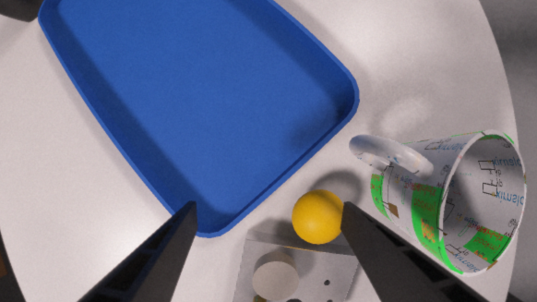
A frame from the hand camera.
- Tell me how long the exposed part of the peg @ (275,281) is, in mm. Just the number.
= 17
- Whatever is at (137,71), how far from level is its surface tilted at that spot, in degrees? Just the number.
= 0
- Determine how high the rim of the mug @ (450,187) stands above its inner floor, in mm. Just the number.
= 100
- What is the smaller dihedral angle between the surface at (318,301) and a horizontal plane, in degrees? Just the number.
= 0
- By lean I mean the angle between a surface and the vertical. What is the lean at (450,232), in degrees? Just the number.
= 3
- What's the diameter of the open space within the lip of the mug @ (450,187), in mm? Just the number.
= 74
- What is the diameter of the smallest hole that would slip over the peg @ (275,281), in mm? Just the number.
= 33
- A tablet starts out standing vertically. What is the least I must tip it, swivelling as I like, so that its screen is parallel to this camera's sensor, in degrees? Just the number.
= 90
